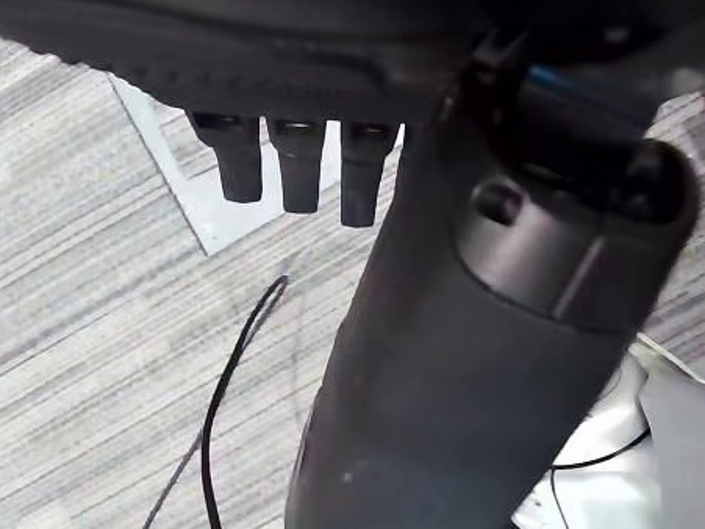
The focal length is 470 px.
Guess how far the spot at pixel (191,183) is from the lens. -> 628 millimetres
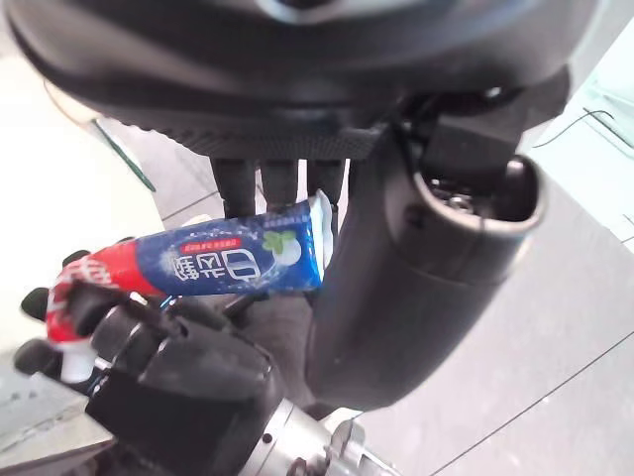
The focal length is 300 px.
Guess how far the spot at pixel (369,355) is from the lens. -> 100 millimetres
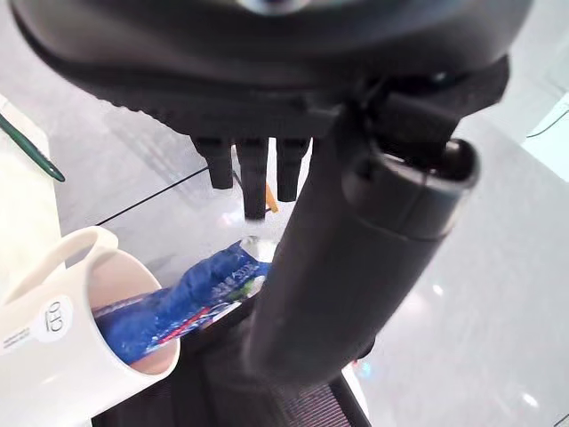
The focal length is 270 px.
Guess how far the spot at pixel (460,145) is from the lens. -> 55 millimetres
